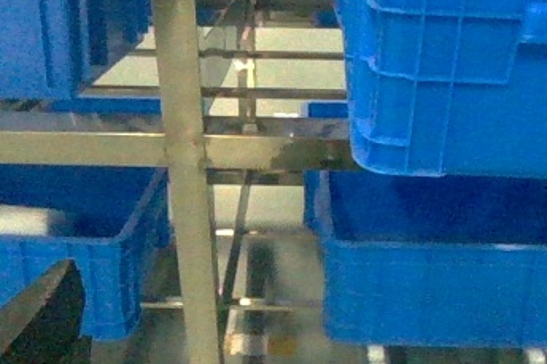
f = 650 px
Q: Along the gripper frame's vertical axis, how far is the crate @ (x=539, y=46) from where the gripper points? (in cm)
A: down by 11.2 cm
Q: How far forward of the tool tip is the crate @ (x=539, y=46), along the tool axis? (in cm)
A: roughly 34.0 cm
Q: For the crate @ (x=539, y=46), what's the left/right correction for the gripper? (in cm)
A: right by 16.3 cm
